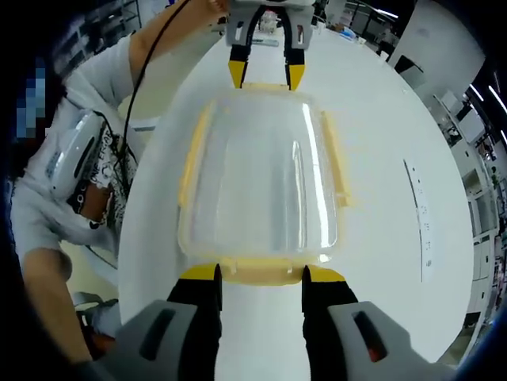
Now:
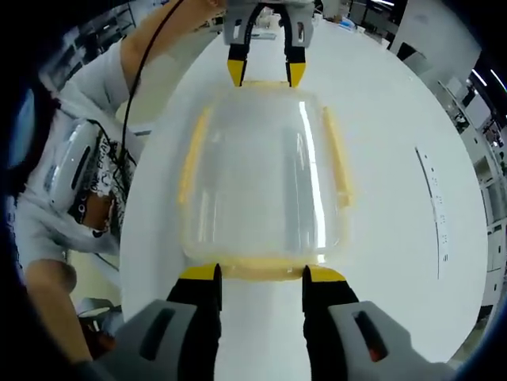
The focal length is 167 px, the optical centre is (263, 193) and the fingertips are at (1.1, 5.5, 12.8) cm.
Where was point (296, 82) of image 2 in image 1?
[295, 86]
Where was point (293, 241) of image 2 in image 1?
[292, 241]
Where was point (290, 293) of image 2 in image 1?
[288, 293]
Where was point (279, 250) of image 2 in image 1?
[278, 250]
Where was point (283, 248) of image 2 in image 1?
[283, 248]
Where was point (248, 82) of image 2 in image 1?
[248, 84]
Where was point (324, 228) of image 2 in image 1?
[322, 228]
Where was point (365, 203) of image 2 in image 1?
[360, 206]
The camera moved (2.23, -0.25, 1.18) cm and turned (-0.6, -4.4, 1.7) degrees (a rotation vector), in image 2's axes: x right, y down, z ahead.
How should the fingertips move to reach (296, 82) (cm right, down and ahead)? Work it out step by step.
Same point in image 1: (295, 86)
Lens distortion: too large to triangulate
Depth ≈ 17.6 cm
Right of the camera ≈ 4.3 cm
Down from the camera ≈ -14.1 cm
From the fingertips = (right, down, depth) - fingertips = (4.3, -14.1, 17.6) - (1.1, 5.5, 12.8) = (3.2, -19.6, 4.8) cm
Between the fingers? no
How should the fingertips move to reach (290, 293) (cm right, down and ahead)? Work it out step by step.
Same point in image 1: (288, 293)
Lens distortion: too large to triangulate
Depth ≈ 16.4 cm
Right of the camera ≈ 3.1 cm
Down from the camera ≈ 11.3 cm
From the fingertips = (right, down, depth) - fingertips = (3.1, 11.3, 16.4) - (1.1, 5.5, 12.8) = (2.0, 5.8, 3.6) cm
Between the fingers? no
